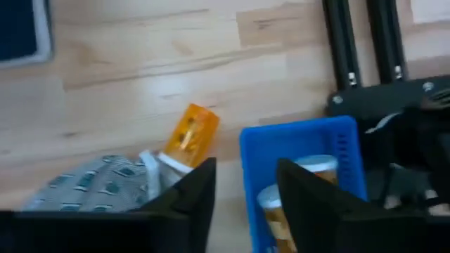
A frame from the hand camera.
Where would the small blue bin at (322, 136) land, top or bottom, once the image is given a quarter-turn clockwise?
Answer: bottom
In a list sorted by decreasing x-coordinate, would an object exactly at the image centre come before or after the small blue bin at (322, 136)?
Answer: after
